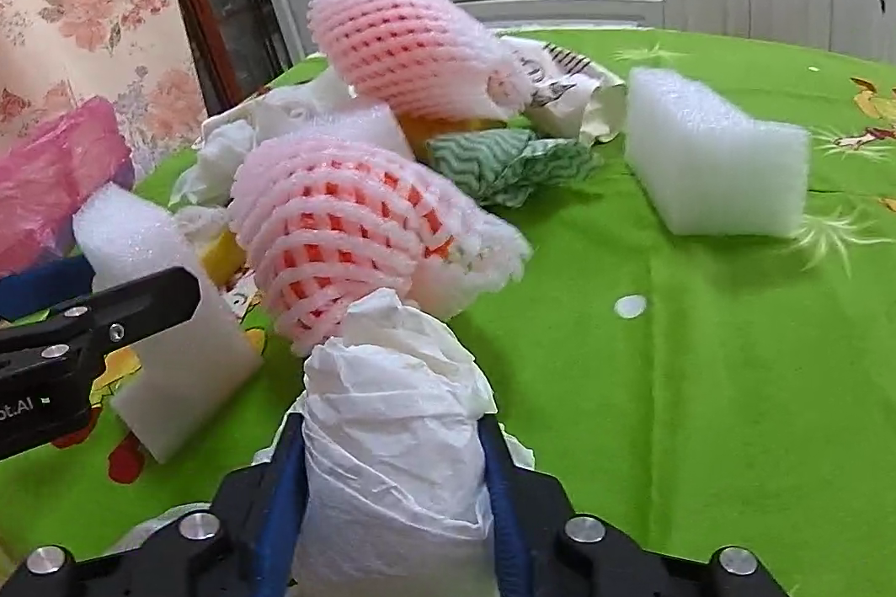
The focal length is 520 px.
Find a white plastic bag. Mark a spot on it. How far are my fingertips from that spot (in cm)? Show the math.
Where the fingertips would meet: pixel (393, 446), depth ≈ 12.9 cm
White plastic bag: pixel (392, 550), depth ≈ 9.6 cm
Ahead = object depth − fingertip depth = 9.6 − 12.9 = -3.3 cm
Right of the fingertips ≈ 0.0 cm
Down from the fingertips ≈ 1.3 cm
Total distance = √(ahead² + right² + down²) = √((-3.3)² + 0.0² + 1.3²) = 3.5 cm
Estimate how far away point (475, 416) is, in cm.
11.2
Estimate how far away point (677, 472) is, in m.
0.132
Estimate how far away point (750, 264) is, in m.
0.180
